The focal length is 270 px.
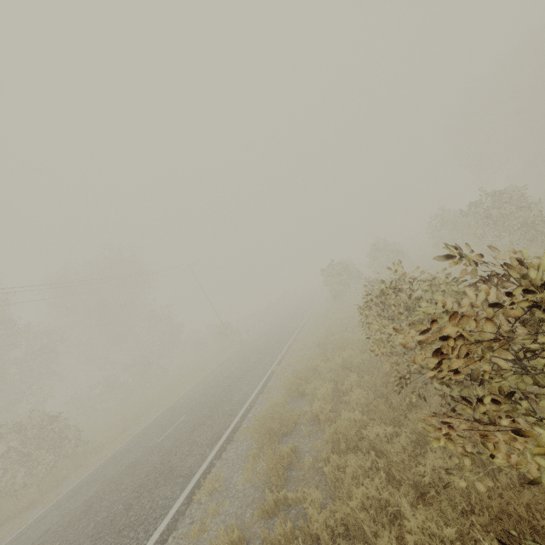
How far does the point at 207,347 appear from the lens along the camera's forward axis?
34.3 m

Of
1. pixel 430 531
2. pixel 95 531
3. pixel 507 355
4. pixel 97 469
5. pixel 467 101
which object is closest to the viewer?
pixel 507 355

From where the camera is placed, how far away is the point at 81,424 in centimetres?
2475

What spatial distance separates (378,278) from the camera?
12.8 metres

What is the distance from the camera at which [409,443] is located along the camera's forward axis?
445 centimetres

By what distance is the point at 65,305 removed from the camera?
104 feet

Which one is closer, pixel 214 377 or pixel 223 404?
pixel 223 404

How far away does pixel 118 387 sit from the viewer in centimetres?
2594

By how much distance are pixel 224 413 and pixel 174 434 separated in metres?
2.12

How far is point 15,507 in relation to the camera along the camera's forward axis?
11.0m

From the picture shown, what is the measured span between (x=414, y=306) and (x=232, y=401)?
335 inches

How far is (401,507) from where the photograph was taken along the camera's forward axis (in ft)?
12.6

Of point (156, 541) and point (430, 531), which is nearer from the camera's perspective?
point (430, 531)

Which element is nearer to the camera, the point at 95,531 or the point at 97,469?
the point at 95,531

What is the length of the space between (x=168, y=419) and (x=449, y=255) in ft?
45.7

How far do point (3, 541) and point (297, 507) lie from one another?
11.4 metres

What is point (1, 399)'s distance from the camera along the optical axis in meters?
22.4

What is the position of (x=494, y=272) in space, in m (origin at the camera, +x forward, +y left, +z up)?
(3.07, -2.50, 0.00)

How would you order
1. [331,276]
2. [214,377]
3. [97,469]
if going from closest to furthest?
[97,469]
[214,377]
[331,276]

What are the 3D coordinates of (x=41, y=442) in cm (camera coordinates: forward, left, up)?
(1318, 1118, -822)

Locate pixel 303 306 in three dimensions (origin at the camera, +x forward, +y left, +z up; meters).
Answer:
(31.94, -3.64, -4.04)

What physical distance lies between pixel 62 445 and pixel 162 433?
745cm
